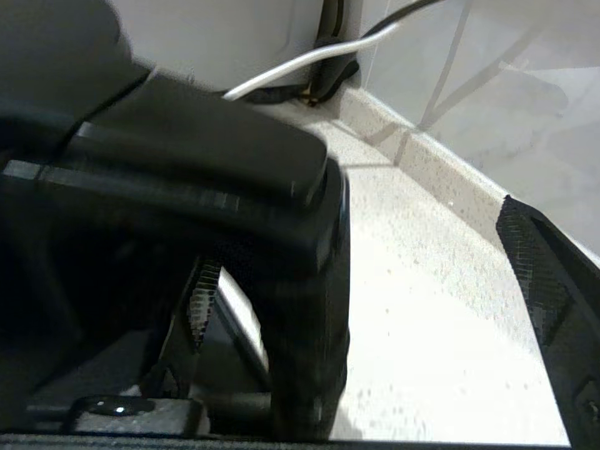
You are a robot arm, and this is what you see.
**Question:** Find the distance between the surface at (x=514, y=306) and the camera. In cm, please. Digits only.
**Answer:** 29.8

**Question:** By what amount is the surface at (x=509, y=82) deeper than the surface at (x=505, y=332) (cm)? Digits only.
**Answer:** 6.2

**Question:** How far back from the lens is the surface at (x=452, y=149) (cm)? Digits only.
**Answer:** 40.0

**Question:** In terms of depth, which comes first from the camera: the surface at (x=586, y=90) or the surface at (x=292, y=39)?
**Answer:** surface at (x=586, y=90)

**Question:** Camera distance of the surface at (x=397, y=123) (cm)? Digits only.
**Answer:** 43.1

